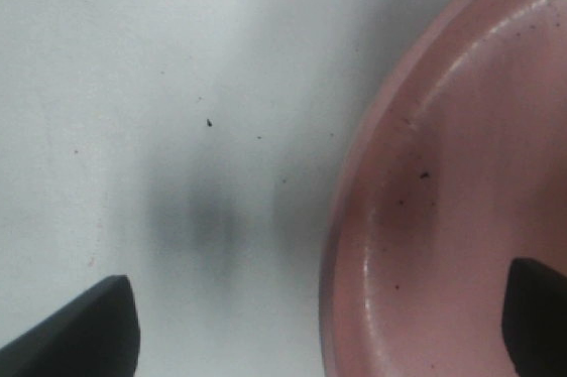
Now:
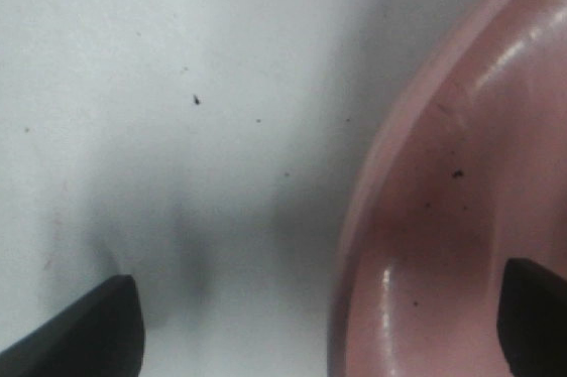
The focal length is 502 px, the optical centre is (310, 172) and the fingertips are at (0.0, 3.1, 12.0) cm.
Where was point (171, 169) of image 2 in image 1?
[189, 180]
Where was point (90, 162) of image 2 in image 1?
[125, 176]
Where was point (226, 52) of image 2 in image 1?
[232, 85]
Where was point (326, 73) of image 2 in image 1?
[312, 96]
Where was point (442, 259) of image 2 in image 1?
[417, 247]
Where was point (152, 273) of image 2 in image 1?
[176, 267]
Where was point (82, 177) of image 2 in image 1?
[119, 188]
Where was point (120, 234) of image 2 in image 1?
[150, 234]
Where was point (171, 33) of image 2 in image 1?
[188, 71]
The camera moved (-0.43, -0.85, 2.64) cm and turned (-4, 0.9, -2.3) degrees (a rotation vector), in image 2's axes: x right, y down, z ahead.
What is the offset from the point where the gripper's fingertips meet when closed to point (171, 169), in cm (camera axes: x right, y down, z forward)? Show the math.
Match in image 1: (189, 180)
Lens distortion: small
With the camera's turn undone = (189, 180) rotated by (4, -0.9, 2.3) degrees = (181, 140)
Shift in y = 140 − 169 = -29 px
Pixels from centre = 140 − 172 = -32 px
Depth = (focal length × move down − pixels from centre × move ahead) ÷ shift = (502 × (-0.85) − (-32) × 2.64) ÷ (-29) = (-426.7 − (-84.48)) ÷ (-29) = -342.22 ÷ (-29) = 11.8 cm
Right of the camera = (x − centre x) × depth ÷ focal length = (171 − 310) × 11.8 ÷ 502 = -3.3 cm
Down from the camera = (y − centre y) × depth ÷ focal length = (169 − 172) × 11.8 ÷ 502 = -0.1 cm
From the fingertips = (right, down, depth) − fingertips = (-3.3, -0.1, 11.8) − (0.0, 3.1, 12.0) = (-3.3, -3.2, -0.2) cm
Is that point where the fingertips would close? no
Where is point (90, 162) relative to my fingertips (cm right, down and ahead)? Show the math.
Match in image 1: (125, 176)
Lens distortion: small
With the camera's turn undone = (125, 176) rotated by (4, -0.9, 2.3) degrees = (116, 133)
Shift in y = 133 − 162 = -29 px
Pixels from centre = 133 − 172 = -39 px
Depth = (focal length × move down − pixels from centre × move ahead) ÷ shift = (502 × (-0.85) − (-39) × 2.64) ÷ (-29) = (-426.7 − (-102.96)) ÷ (-29) = -323.74 ÷ (-29) = 11.2 cm
Right of the camera = (x − centre x) × depth ÷ focal length = (90 − 310) × 11.2 ÷ 502 = -4.9 cm
Down from the camera = (y − centre y) × depth ÷ focal length = (162 − 172) × 11.2 ÷ 502 = -0.2 cm
From the fingertips = (right, down, depth) − fingertips = (-4.9, -0.2, 11.2) − (0.0, 3.1, 12.0) = (-4.9, -3.3, -0.8) cm
Is that point where the fingertips would close? no
